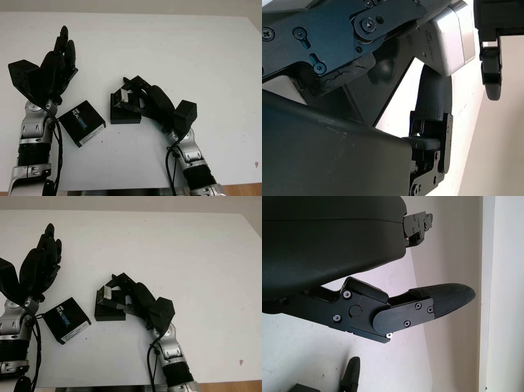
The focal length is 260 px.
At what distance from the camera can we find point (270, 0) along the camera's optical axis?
0.125m

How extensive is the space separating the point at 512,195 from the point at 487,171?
79mm

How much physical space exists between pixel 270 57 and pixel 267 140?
2.6 cm

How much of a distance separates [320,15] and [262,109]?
3.7 centimetres

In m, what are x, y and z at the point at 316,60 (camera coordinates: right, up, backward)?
(-0.024, 0.012, -0.079)

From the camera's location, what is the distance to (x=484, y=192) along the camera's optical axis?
0.660 m

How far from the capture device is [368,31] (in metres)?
0.085

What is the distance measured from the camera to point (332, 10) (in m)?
0.080

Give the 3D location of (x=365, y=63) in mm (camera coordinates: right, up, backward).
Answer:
(-10, 13, -92)

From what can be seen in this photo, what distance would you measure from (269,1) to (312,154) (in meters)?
0.097

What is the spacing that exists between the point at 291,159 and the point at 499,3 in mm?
257

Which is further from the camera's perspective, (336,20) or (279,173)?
(336,20)

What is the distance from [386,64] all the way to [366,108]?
31 mm

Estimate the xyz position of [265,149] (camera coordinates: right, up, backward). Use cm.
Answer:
(-2.7, -1.1, -5.5)

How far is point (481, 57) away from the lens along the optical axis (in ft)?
0.972

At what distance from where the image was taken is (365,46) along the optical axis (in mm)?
88

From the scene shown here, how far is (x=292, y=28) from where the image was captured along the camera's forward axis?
0.240ft

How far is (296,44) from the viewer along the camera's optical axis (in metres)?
0.074

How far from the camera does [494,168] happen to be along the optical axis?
693mm
